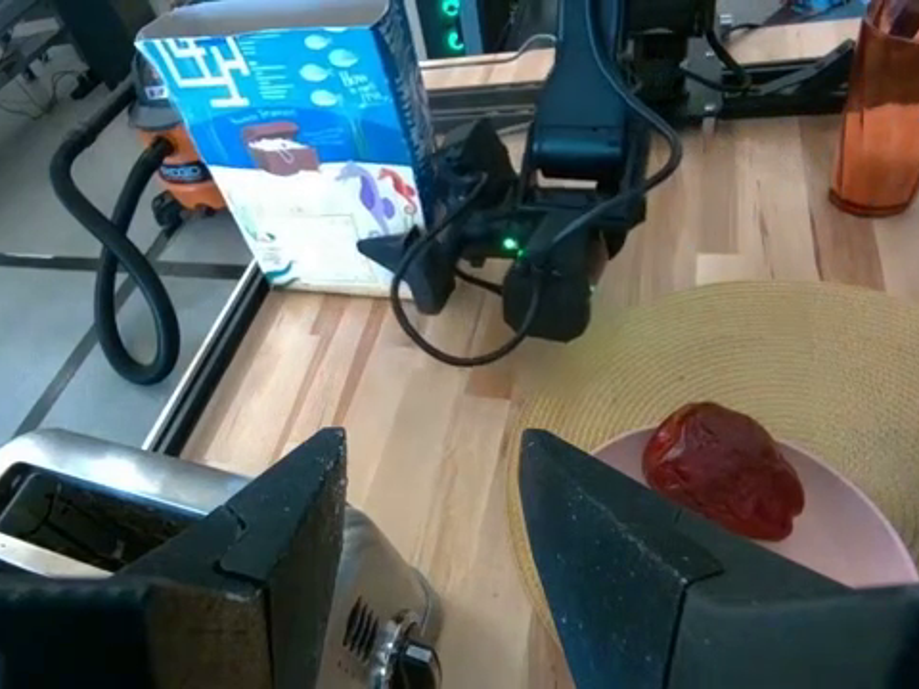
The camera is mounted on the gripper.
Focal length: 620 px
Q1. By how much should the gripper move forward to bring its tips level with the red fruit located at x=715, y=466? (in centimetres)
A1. 21.2 centimetres along the approach axis.

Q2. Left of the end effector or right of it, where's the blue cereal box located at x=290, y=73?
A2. Hmm, left.

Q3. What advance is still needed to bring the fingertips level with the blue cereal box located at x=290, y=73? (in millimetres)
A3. Around 401 millimetres to go.

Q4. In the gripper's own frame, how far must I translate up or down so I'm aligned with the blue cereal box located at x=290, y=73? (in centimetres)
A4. You'd move 9.1 centimetres up.

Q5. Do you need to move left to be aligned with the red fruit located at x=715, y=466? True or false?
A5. False

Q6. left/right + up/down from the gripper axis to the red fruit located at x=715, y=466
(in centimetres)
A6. Move 17.7 centimetres right and 12.7 centimetres down.

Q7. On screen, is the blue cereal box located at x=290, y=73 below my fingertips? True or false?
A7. False.

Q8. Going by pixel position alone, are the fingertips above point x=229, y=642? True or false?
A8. True.

